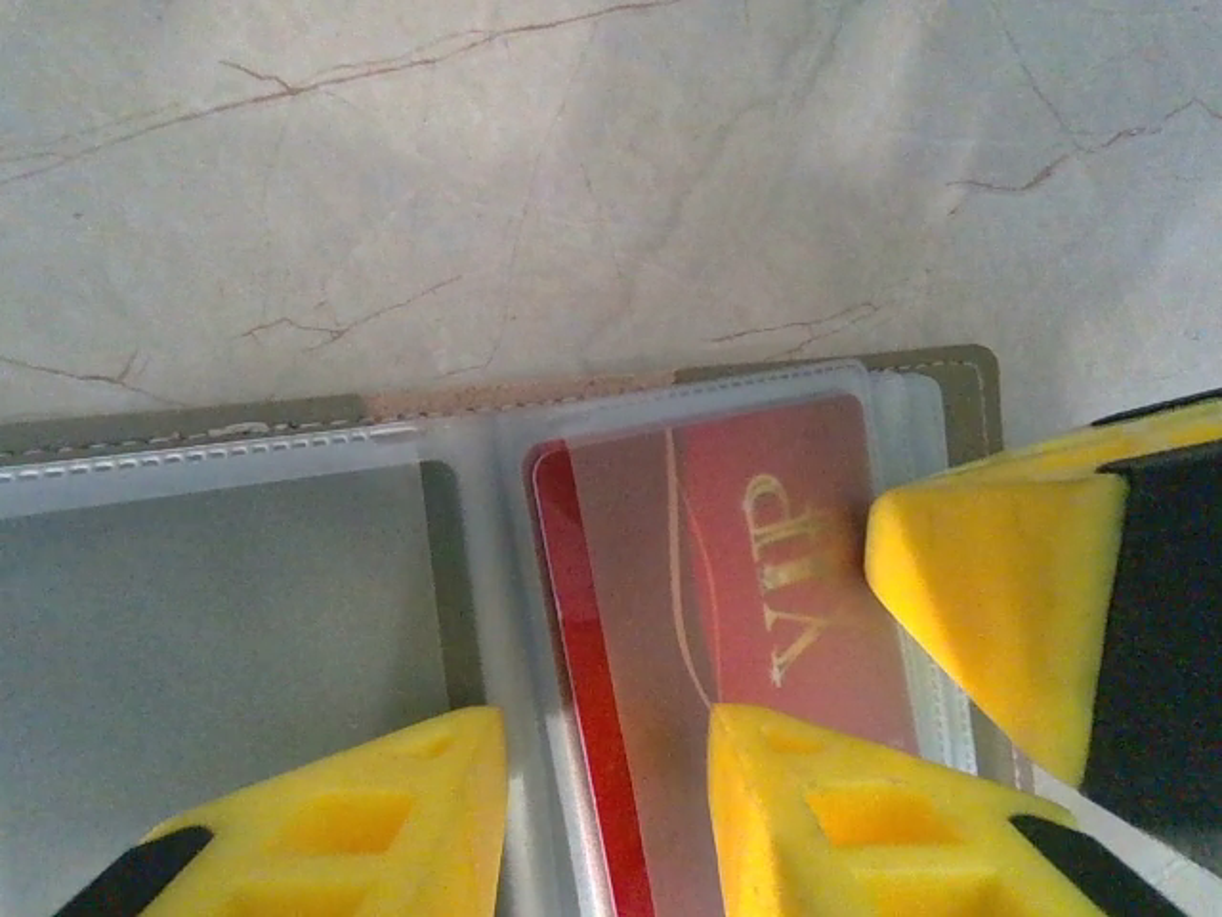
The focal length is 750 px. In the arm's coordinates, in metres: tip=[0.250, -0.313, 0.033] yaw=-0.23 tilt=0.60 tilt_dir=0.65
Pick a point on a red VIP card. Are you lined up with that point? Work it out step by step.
Red VIP card: pixel (701, 543)
Going straight down, the gripper lands at: (593, 734)
Gap right in the image ≈ 0.015 m
Gap up in the image ≈ 0.023 m
Image right, in the arm's axes = (cos(yaw), sin(yaw)) = (cos(-0.23), sin(-0.23)) = (0.974, -0.228)
Image up, in the arm's axes = (-sin(yaw), cos(yaw)) = (0.228, 0.974)
Move = gap right · image right + gap up · image up = 0.015 · (0.974, -0.228) + 0.023 · (0.228, 0.974) = (0.020, 0.019) m
Goal = tip + move = (0.250, -0.313) + (0.020, 0.019) = (0.270, -0.294) m
Distance to move = √(0.020² + 0.019²) = 0.028 m
Lined up (within 0.02 m)? 0.028 ≥ 0.02, so no
